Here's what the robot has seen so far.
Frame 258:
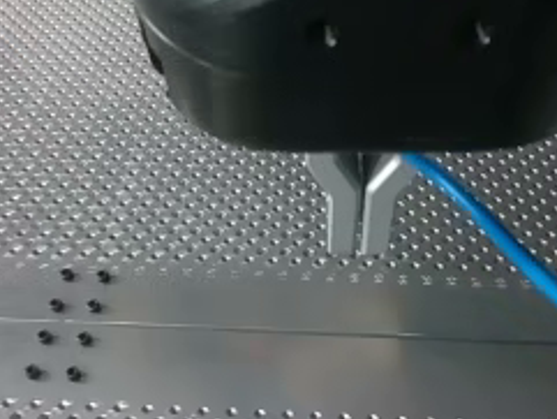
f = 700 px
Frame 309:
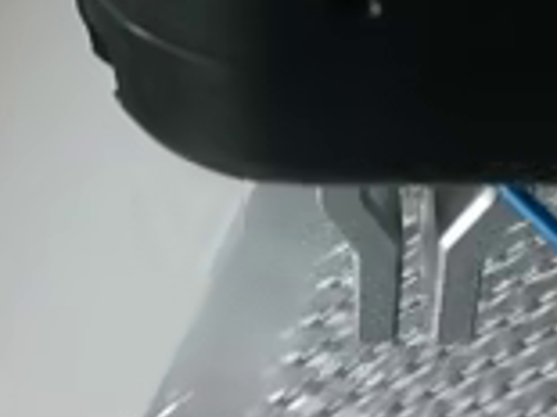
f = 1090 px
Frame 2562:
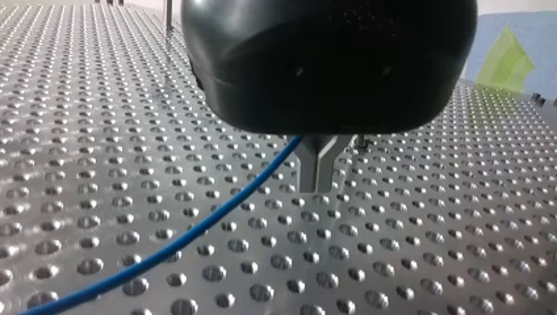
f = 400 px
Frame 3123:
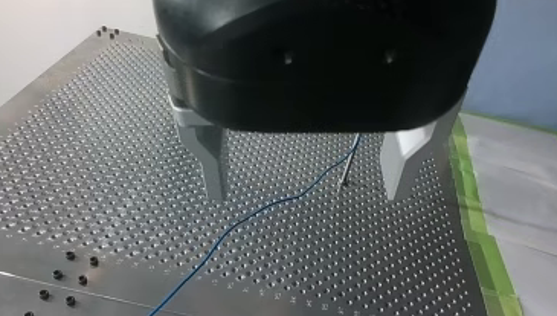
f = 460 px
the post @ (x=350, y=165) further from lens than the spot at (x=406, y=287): Yes
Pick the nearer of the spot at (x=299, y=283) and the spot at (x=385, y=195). The spot at (x=299, y=283)
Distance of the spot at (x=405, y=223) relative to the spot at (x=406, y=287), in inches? Approx. 5.2 inches
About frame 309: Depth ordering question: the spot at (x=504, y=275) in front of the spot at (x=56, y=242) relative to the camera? Yes
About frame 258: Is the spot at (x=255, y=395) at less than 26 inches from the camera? Yes
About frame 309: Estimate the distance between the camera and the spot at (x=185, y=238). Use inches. Approx. 54.9 inches
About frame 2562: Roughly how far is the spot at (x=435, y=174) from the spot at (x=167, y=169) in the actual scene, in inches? Approx. 7.0 inches
